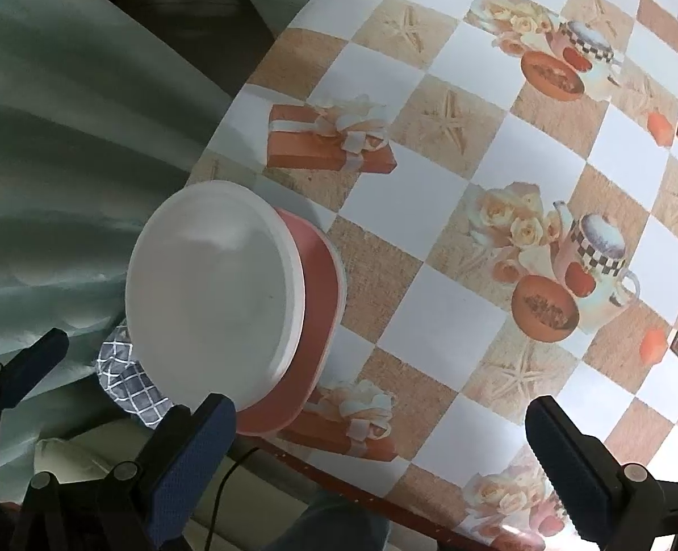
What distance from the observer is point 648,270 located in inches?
7.11

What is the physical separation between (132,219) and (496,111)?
56.5 cm

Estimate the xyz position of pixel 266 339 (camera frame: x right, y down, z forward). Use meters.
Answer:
(-0.044, 0.038, 0.207)

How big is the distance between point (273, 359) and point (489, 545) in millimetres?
240

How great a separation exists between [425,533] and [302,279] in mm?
226

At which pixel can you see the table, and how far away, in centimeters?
[489,351], 21.3 centimeters

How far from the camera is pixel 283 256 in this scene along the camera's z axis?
0.176 meters

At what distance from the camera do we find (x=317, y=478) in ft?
0.796

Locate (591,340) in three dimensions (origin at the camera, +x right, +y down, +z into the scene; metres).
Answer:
(0.173, 0.043, 0.194)

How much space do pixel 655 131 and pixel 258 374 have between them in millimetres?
333

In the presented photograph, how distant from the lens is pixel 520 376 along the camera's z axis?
0.208 metres

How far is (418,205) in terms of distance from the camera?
8.77 inches

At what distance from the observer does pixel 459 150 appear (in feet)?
0.706

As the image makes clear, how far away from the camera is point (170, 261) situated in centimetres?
21.1

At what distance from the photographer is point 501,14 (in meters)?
0.202
